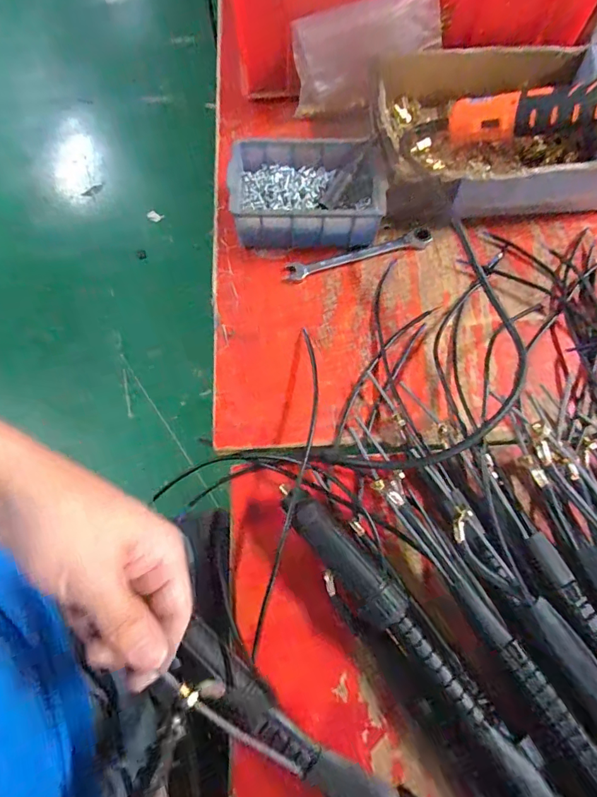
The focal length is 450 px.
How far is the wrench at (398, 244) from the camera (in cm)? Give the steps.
Edges: (285, 276), (431, 236)
Real span parallel to the image plane ~ 15.2 cm
Span in pixels = sqrt((431 - 285)**2 + (276 - 236)**2) = 151 px
Depth = focal length * real span / span in pixels = 450 * 15.2 / 151 = 45.3 cm
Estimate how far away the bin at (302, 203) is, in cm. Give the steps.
Edges: (228, 194), (386, 194)
Real span parallel to the image plane ~ 15.8 cm
Span in pixels = 386 - 228 = 158 px
Depth = focal length * real span / span in pixels = 450 * 15.8 / 158 = 45.0 cm
